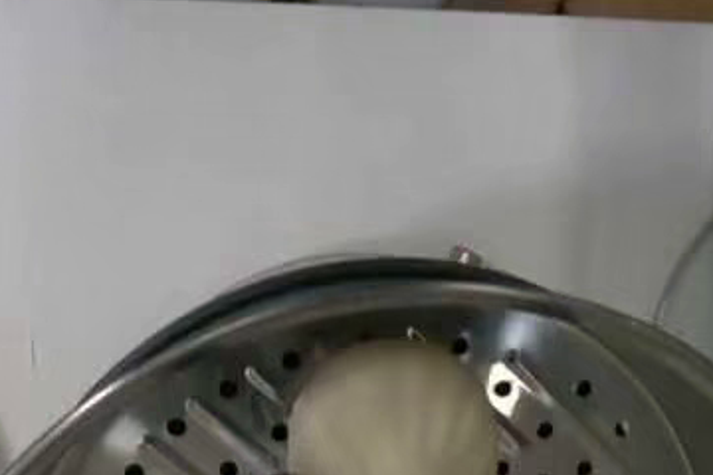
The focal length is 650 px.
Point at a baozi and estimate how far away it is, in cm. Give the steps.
Location: (389, 444)
Edges: (288, 441), (500, 447)
Span in the image = √((500 - 288)² + (447 - 441)²) = 212 px
Physical span ≈ 7.2 cm
Depth = focal length × physical span / span in the image = 650 × 7.2 / 212 = 22.1 cm
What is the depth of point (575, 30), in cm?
38.0
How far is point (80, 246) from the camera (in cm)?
35.3
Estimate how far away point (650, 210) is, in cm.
40.3
